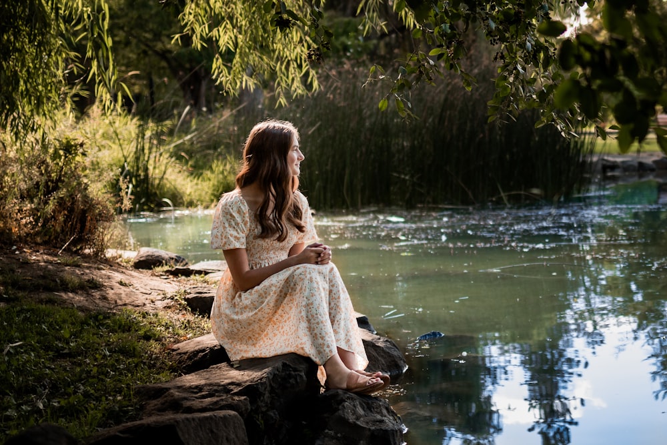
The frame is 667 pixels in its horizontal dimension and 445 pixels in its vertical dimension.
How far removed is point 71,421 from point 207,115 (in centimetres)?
1346

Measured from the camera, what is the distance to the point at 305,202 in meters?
3.24

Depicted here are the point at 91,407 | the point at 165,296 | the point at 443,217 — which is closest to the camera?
the point at 91,407

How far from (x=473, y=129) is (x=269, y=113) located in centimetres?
246

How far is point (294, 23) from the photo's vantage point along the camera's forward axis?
2.57 metres

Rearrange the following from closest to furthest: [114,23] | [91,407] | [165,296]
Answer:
1. [91,407]
2. [165,296]
3. [114,23]

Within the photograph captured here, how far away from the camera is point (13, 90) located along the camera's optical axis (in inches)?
159

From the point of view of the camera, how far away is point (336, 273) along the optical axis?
9.67ft

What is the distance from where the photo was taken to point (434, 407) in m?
3.00

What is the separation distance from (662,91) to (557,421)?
1979mm

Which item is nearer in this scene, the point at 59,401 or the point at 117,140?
the point at 59,401

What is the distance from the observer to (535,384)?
126 inches

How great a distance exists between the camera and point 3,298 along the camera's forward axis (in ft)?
11.8

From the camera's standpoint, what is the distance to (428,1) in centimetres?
202

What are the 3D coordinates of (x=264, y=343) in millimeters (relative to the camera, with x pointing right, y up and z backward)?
(-260, -455, -2910)

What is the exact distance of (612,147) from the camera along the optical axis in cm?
2169

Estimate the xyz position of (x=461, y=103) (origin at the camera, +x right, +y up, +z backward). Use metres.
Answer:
(1.47, 1.36, -8.84)

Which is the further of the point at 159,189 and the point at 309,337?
the point at 159,189

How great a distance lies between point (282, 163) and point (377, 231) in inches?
182

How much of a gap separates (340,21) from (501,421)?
15075 millimetres

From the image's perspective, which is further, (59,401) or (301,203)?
(301,203)

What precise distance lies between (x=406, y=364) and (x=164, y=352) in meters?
1.09

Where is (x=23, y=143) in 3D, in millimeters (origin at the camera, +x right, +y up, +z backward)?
(-1771, 454, -4414)
